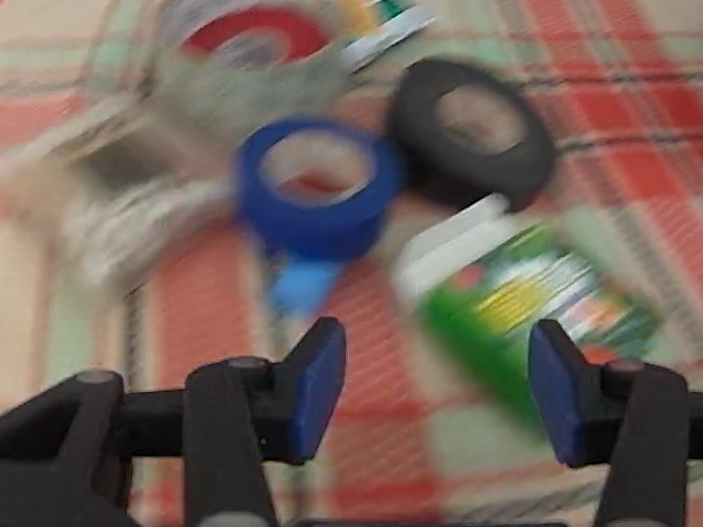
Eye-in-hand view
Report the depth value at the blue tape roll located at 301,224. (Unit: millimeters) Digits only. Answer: 207
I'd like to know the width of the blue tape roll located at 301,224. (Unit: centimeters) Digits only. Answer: 5.0
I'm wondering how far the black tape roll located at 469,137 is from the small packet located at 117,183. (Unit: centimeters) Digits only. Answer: 13.2
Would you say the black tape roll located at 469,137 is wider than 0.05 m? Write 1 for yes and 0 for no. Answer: 1
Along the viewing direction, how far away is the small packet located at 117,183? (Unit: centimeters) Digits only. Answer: 21.4
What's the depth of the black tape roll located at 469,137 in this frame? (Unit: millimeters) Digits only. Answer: 266
